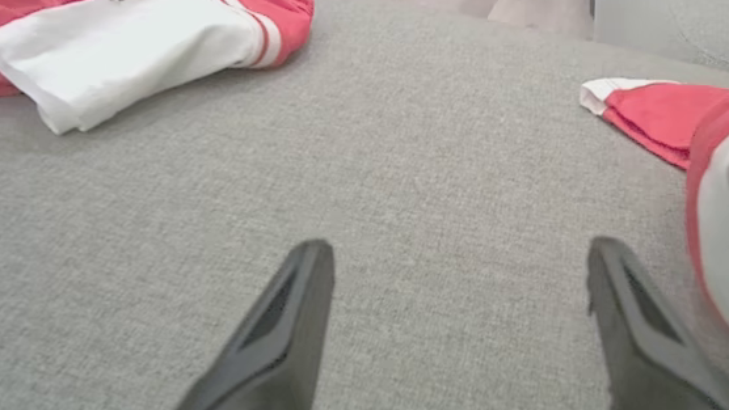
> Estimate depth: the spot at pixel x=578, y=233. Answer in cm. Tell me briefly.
From where the picture was taken, the spot at pixel x=578, y=233 is about 24.7 centimeters away.
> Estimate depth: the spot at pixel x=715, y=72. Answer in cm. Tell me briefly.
From where the picture was taken, the spot at pixel x=715, y=72 is about 41.8 centimeters away.
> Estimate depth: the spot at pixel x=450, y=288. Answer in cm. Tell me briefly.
From where the picture was taken, the spot at pixel x=450, y=288 is about 22.3 centimeters away.
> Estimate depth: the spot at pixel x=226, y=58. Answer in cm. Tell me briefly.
From where the picture was taken, the spot at pixel x=226, y=58 is about 32.1 centimeters away.
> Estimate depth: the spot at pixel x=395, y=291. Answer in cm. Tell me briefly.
From where the picture was taken, the spot at pixel x=395, y=291 is about 22.1 centimeters away.
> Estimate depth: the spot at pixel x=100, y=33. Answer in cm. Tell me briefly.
From where the picture was taken, the spot at pixel x=100, y=33 is about 30.2 centimeters away.
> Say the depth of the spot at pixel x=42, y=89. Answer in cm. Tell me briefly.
The spot at pixel x=42, y=89 appears at a camera distance of 27.4 centimeters.
